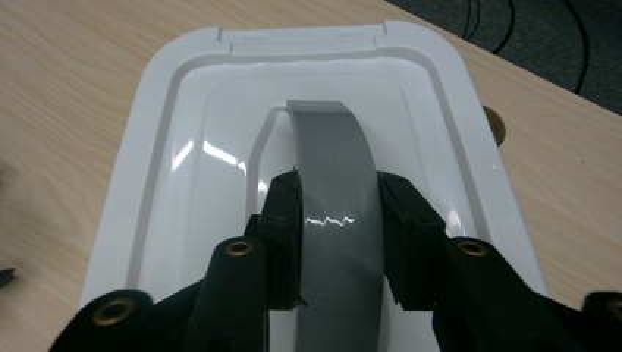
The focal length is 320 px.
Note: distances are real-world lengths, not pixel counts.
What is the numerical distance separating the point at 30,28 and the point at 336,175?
1.376 ft

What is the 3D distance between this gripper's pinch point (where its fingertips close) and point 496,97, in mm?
277

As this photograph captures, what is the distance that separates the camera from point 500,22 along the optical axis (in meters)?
1.072

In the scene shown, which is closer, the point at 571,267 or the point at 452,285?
the point at 452,285

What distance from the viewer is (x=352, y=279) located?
8.4cm

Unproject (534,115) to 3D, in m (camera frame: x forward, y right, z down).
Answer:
(0.306, 0.217, -0.059)

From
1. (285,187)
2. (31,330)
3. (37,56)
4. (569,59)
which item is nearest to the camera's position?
(285,187)

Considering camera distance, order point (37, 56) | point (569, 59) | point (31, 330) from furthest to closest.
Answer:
point (569, 59), point (37, 56), point (31, 330)

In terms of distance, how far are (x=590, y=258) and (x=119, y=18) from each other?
50.6 cm

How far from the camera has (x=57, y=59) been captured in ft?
1.066

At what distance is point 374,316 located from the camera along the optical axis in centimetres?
8.4

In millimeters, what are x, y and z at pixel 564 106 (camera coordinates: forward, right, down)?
(308, 247, -68)

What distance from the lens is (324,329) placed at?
0.271 feet

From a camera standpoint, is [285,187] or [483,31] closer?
[285,187]

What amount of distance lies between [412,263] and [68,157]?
0.336 meters

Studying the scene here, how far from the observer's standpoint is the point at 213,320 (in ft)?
0.164

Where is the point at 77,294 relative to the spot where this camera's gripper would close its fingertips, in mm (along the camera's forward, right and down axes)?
(151, -203, 92)

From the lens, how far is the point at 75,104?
310 millimetres

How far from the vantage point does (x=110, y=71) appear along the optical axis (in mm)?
321

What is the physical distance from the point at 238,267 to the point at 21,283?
0.313m

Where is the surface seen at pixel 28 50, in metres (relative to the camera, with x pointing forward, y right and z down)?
(0.328, -0.291, -0.130)

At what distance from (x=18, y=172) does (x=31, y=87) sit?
89 millimetres

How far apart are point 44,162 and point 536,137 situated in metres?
0.461

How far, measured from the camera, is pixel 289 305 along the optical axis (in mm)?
76

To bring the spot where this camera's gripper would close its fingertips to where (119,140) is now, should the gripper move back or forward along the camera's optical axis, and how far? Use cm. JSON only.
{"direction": "forward", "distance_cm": 18.7}

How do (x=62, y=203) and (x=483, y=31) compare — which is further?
(x=483, y=31)

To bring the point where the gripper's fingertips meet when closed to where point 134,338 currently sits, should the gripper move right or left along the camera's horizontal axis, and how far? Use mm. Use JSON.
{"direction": "left", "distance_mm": 37}
